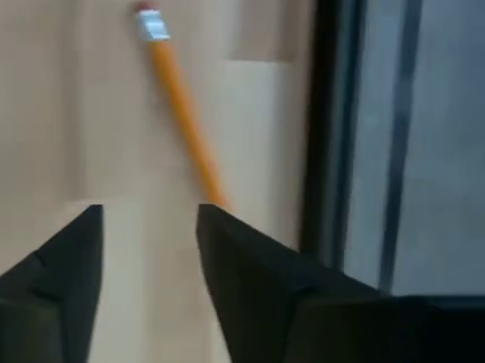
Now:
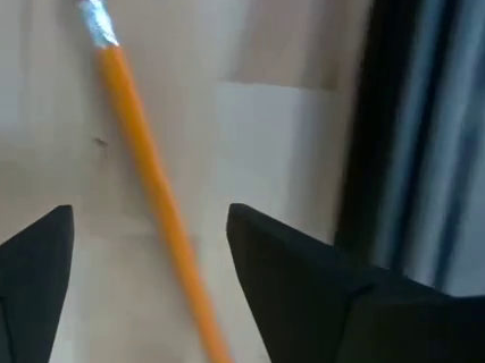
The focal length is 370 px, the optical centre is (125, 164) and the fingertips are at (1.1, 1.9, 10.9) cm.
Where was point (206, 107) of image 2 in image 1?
[216, 78]
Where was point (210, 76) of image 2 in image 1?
[218, 56]
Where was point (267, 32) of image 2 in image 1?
[250, 24]
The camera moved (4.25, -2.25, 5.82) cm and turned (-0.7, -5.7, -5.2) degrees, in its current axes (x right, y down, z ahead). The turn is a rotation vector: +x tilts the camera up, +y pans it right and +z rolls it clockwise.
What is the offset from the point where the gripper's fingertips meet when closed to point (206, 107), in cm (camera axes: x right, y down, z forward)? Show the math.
In image 1: (216, 78)
Lens distortion: small
Without the rotation = (216, 78) rotated by (0.7, 5.7, 5.2) degrees = (264, 81)
Shift in x = 264 − 206 = 58 px
Pixels from centre = 264 − 125 = 139 px
Depth = (focal length × move right − pixels from centre × move ahead) / shift = (370 × 4.25 − 139 × 5.82) / 58 = (1572.5 − 808.98) / 58 = 763.52 / 58 = 13.2 cm
Right of the camera = (x − centre x) × depth / focal length = (206 − 125) × 13.2 / 370 = 2.9 cm
Down from the camera = (y − centre y) × depth / focal length = (107 − 164) × 13.2 / 370 = -2.0 cm
Offset = (right, down, depth) − fingertips = (2.9, -2.0, 13.2) − (1.1, 1.9, 10.9) = (1.8, -3.9, 2.3) cm
Between the fingers? no
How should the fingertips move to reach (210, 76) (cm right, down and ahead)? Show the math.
In image 1: (218, 56)
Lens distortion: small
Without the rotation = (218, 56) rotated by (0.7, 5.7, 5.2) degrees = (269, 58)
Shift in x = 269 − 210 = 59 px
Pixels from centre = 269 − 125 = 144 px
Depth = (focal length × move right − pixels from centre × move ahead) / shift = (370 × 4.25 − 144 × 5.82) / 59 = (1572.5 − 838.08) / 59 = 734.42 / 59 = 12.4 cm
Right of the camera = (x − centre x) × depth / focal length = (210 − 125) × 12.4 / 370 = 2.8 cm
Down from the camera = (y − centre y) × depth / focal length = (76 − 164) × 12.4 / 370 = -2.9 cm
Offset = (right, down, depth) − fingertips = (2.8, -2.9, 12.4) − (1.1, 1.9, 10.9) = (1.7, -4.8, 1.5) cm
Between the fingers? no
